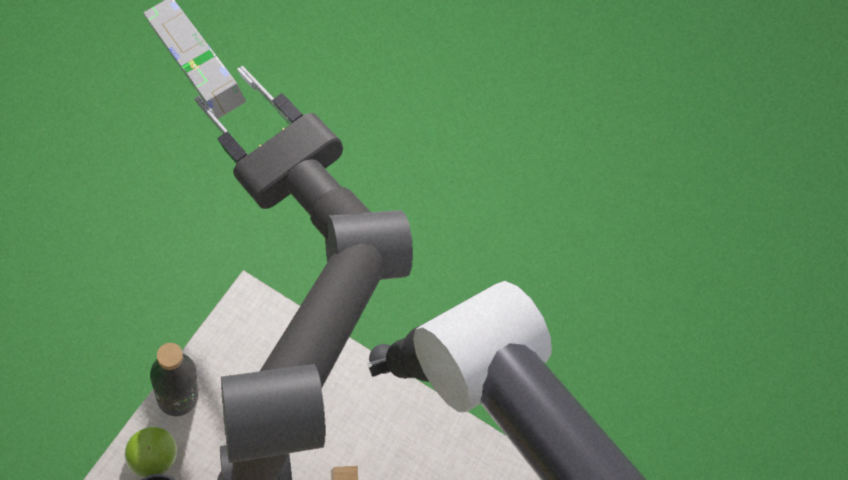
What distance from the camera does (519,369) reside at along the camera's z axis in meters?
0.744

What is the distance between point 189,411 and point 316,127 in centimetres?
51.5

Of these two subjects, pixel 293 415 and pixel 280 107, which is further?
pixel 280 107

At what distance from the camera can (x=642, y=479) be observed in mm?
682

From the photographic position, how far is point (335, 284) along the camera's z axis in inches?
30.48

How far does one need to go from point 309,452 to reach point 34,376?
113.3 centimetres

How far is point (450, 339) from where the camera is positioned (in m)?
0.752

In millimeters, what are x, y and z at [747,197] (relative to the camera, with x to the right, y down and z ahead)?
(1136, -149, 2774)

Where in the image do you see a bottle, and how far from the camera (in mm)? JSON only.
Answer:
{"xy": [174, 380], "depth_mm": 1029}

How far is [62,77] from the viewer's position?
2.342 meters

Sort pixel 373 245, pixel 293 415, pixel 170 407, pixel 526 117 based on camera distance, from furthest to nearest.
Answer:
pixel 526 117, pixel 170 407, pixel 373 245, pixel 293 415

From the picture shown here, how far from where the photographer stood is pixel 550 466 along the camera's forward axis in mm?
699

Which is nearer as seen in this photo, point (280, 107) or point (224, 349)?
point (280, 107)

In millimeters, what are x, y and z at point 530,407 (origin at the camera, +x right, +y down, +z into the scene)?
(97, 153, 722)

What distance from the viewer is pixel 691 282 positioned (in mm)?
2574

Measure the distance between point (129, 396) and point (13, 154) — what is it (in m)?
0.775

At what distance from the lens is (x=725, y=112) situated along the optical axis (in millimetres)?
2913

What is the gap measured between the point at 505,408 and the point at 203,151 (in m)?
1.825
